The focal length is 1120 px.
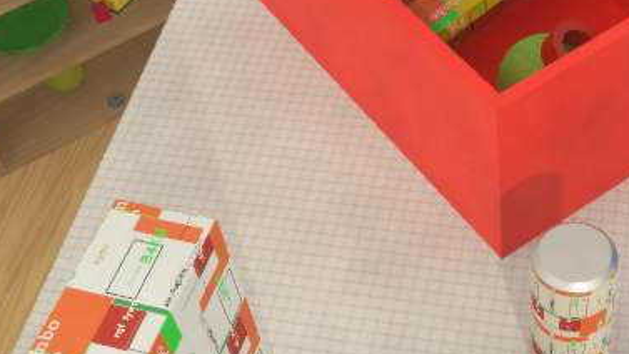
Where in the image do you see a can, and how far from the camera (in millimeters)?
(573, 303), 678 millimeters

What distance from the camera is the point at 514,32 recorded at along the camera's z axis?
989mm

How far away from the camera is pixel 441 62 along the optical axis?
2.476ft

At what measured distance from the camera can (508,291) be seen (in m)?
0.827

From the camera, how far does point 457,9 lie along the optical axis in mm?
890
